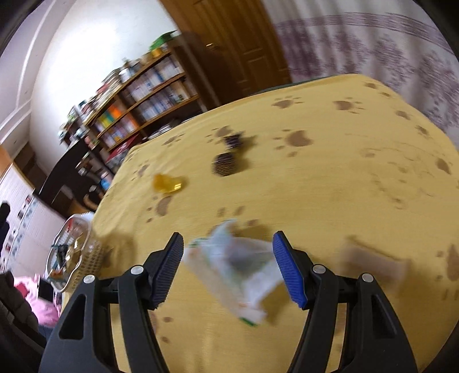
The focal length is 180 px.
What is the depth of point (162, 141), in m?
0.475
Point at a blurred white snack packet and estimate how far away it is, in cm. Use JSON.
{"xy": [238, 269], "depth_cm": 15.0}
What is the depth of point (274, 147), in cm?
26.5
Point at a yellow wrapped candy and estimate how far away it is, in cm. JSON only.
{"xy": [167, 183], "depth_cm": 29.4}
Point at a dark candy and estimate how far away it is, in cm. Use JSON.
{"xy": [225, 167], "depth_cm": 26.2}
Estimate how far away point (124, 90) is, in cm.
143.3
